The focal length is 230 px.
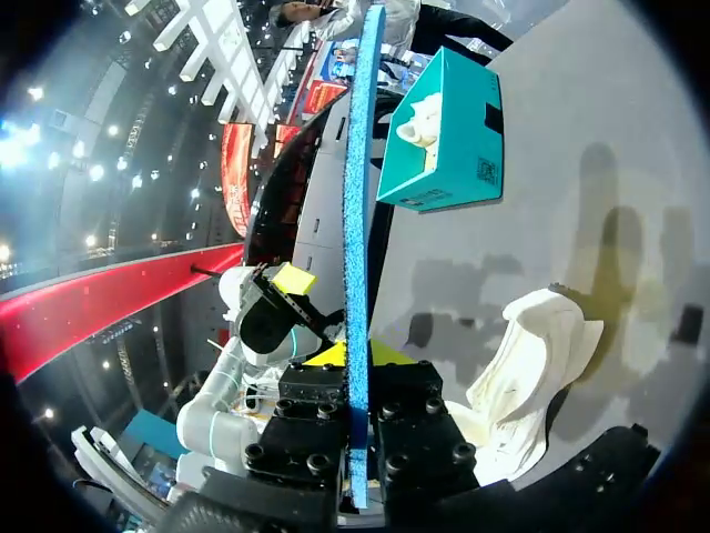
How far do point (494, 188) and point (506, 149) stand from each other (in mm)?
86

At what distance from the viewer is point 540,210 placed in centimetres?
25.9

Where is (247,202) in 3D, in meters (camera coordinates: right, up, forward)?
(-2.936, 1.381, 5.553)

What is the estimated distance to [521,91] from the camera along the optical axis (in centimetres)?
27.3

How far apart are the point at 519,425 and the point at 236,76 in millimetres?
7761

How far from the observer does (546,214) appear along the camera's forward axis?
24.8 cm

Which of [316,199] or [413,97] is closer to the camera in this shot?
[413,97]

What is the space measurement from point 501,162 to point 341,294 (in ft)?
8.16

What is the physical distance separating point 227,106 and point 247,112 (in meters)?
0.68

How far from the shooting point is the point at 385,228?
8.910 feet

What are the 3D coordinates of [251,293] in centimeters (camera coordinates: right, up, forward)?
(-16.1, -5.6, 31.8)

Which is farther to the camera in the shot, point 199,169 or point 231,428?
point 199,169

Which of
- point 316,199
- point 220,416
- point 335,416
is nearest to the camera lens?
point 335,416

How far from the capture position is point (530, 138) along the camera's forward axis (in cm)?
27.2

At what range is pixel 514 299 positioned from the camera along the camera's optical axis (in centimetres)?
29.2

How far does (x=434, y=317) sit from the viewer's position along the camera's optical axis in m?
0.51

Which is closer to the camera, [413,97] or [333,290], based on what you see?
[413,97]

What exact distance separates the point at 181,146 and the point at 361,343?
6.47 meters

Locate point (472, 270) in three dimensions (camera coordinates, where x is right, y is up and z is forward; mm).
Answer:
(212, -28, 412)

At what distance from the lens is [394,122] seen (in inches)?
25.69

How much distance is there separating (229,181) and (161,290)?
3.35 metres

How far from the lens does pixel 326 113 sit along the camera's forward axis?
7.955 feet

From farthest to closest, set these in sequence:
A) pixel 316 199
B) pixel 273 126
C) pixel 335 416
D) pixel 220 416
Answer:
pixel 273 126 > pixel 316 199 > pixel 220 416 > pixel 335 416
